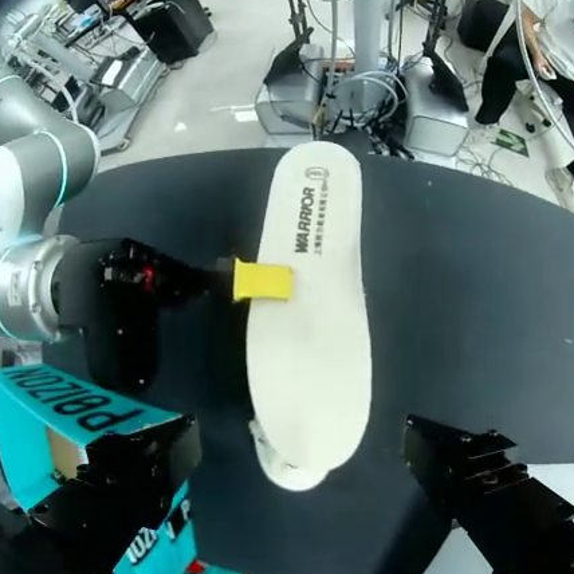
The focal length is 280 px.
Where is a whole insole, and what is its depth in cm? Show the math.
Location: (311, 302)
Endpoints: (247, 319), (366, 313)
Span in pixels = √((366 - 247)² + (319 - 313)²) = 119 px
True span ≈ 7.9 cm
Depth = focal length × true span / span in pixels = 280 × 7.9 / 119 = 18.6 cm
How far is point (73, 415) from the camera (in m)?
0.252
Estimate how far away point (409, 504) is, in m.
0.305
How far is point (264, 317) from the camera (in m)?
0.188
